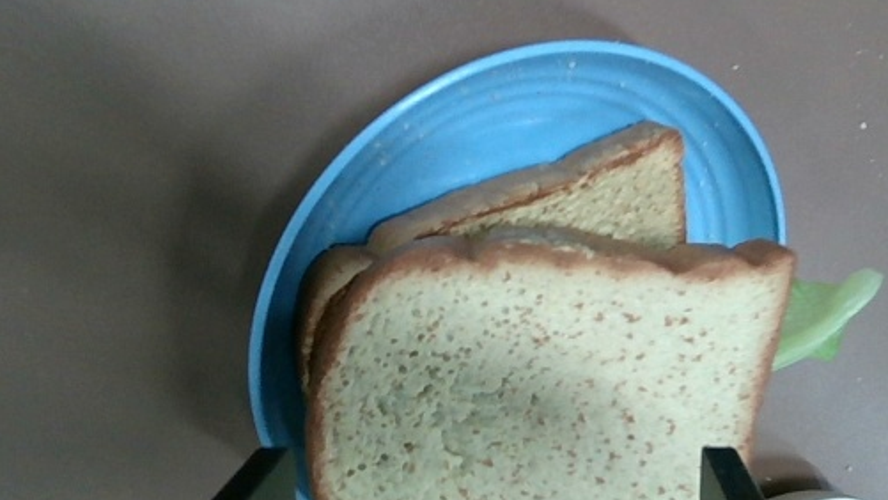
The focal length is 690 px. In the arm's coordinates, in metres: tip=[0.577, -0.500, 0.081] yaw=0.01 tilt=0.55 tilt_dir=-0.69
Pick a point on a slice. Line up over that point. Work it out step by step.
Slice: at (523, 387)
Where the gripper would land: (448, 367)
Gap right in the image ~ 0.021 m
Gap up in the image ~ -0.011 m
Image right, in the arm's axes = (cos(yaw), sin(yaw)) = (cos(0.01), sin(0.01)) = (1.000, 0.010)
Image up, in the arm's axes = (-sin(yaw), cos(yaw)) = (-0.010, 1.000)
Move = gap right * image right + gap up * image up = 0.021 * (1.000, 0.010) + (-0.011) * (-0.010, 1.000) = (0.021, -0.011) m
Goal = tip + move = (0.577, -0.500) + (0.021, -0.011) = (0.598, -0.511) m
Length of the move = sqrt(0.021**2 + (-0.011)**2) = 0.024 m
Already lined up (within 0.02 m)? 0.024 >= 0.02, so no
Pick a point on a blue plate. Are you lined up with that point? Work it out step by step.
Blue plate: at (514, 109)
Where the gripper would land: (448, 367)
Gap right in the image ~ 0.041 m
Gap up in the image ~ 0.060 m
Image right, in the arm's axes = (cos(yaw), sin(yaw)) = (cos(0.01), sin(0.01)) = (1.000, 0.010)
Image up, in the arm's axes = (-sin(yaw), cos(yaw)) = (-0.010, 1.000)
Move = gap right * image right + gap up * image up = 0.041 * (1.000, 0.010) + 0.060 * (-0.010, 1.000) = (0.040, 0.060) m
Goal = tip + move = (0.577, -0.500) + (0.040, 0.060) = (0.617, -0.440) m
Length of the move = sqrt(0.040**2 + 0.060**2) = 0.072 m
Lined up (within 0.02 m)? 0.072 >= 0.02, so no
